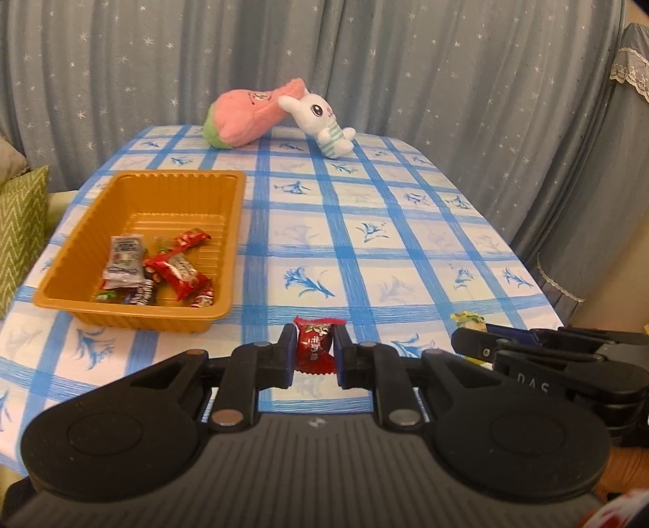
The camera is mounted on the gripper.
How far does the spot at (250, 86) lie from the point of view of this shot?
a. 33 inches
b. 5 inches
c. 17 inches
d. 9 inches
a. 33 inches

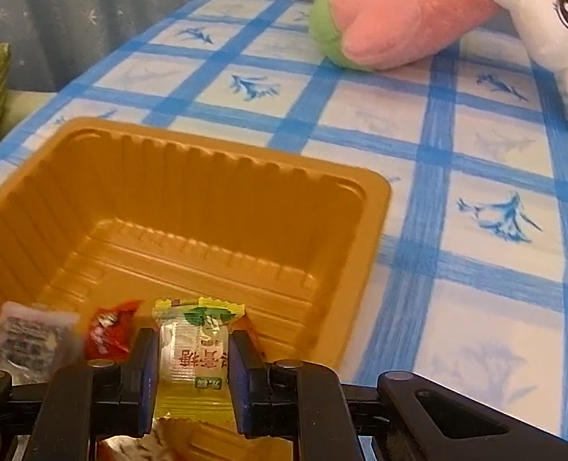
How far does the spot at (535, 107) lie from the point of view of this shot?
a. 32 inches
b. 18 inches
b. 18 inches

